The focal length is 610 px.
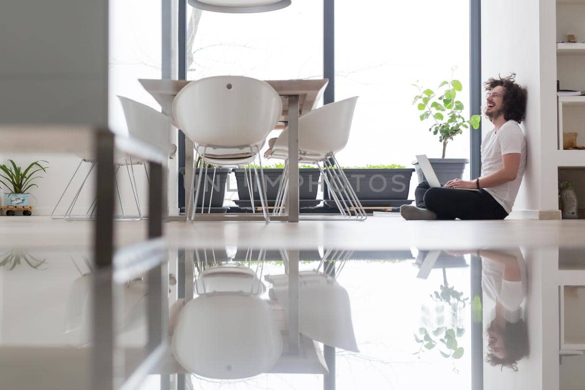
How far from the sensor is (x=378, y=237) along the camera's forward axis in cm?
171

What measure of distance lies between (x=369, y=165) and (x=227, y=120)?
114 inches

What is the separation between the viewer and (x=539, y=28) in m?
3.84

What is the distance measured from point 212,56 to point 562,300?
17.9 ft

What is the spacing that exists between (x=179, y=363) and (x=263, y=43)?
562cm

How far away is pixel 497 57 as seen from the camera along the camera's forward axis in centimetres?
477

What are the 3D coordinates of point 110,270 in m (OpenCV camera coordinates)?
(-0.26, 0.11, 0.86)

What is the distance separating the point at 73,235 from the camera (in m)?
2.05

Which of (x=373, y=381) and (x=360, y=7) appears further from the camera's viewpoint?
(x=360, y=7)

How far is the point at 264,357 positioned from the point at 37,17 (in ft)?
3.80

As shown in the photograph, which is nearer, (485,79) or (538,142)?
(538,142)

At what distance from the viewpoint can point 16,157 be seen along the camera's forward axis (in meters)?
5.17

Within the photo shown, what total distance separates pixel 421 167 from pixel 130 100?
1892 mm

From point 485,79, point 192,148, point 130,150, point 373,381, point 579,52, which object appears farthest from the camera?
point 485,79

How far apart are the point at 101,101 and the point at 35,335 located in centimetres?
76

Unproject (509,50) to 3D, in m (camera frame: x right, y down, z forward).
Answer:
(1.60, -1.06, 4.47)

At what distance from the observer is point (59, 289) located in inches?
26.4

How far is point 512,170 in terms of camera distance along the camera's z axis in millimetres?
3567

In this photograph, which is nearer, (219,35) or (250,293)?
(250,293)

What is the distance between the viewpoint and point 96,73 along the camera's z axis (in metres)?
1.12

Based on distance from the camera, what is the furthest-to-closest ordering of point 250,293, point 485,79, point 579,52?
point 485,79 > point 579,52 > point 250,293

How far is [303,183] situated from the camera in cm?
530

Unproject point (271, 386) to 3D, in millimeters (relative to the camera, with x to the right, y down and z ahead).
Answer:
(-9, 80, 255)
